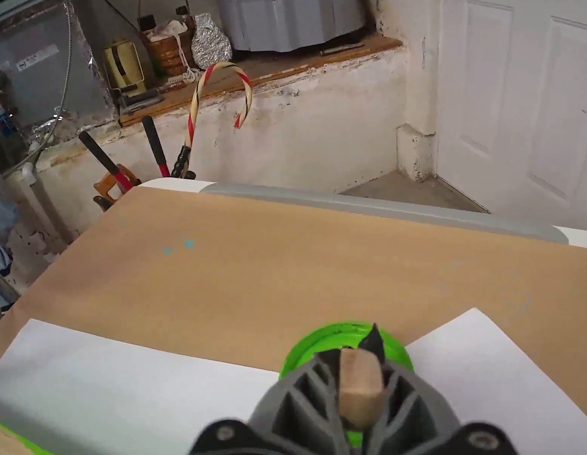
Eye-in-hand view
Prompt: Order the spot at pixel (406, 414) and the spot at pixel (164, 443) by distance to the camera: which is closest?
Response: The spot at pixel (406, 414)

Prompt: Which one is farther, camera-wise: the spot at pixel (373, 344) or the spot at pixel (193, 160)?
Response: The spot at pixel (193, 160)

Prompt: Depth of the spot at pixel (65, 119) from the viewer?
Response: Around 1341 millimetres

Prompt: For my depth test, please say which of the spot at pixel (281, 4) and the spot at pixel (523, 274) is the farther object.
Response: The spot at pixel (281, 4)

Prompt: Estimate how far the spot at pixel (373, 344) lies from the spot at pixel (164, 443) in the physical scene.
Response: Around 193 millimetres

